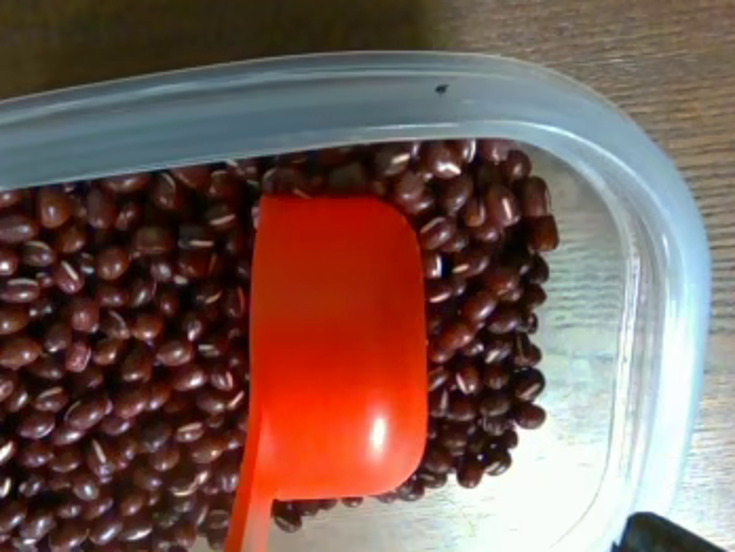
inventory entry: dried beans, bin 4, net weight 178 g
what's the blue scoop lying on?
the scoop is red, and it's on beans

what's the in-plane offset to the scoop at (336, 343) from the tool tip's line
Give it in inches. Use a full sentence.
Before approaching the scoop at (336, 343), the arm must first move 0.3 inches to the right and 0.7 inches up.

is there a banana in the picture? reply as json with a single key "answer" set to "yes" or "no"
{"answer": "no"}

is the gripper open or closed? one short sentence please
i can't tell, since only a small dark piece shows at the bottom right corner.

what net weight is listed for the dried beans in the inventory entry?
178 g

